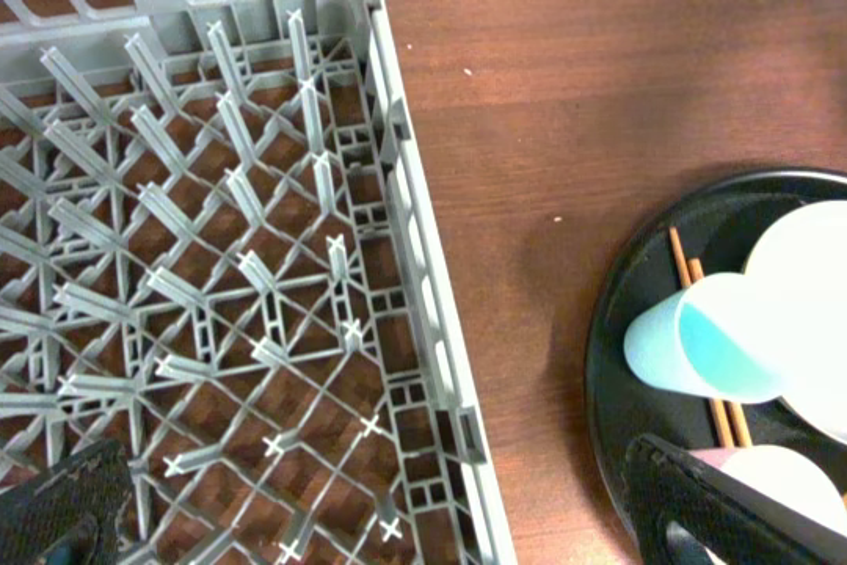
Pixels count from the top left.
need to line the fingers up with the wooden chopstick at pixel [719, 415], which way, left or right?
right
How much more forward travel do the fingers need to be level with the wooden chopstick at pixel [719, 415]?
21.8 cm
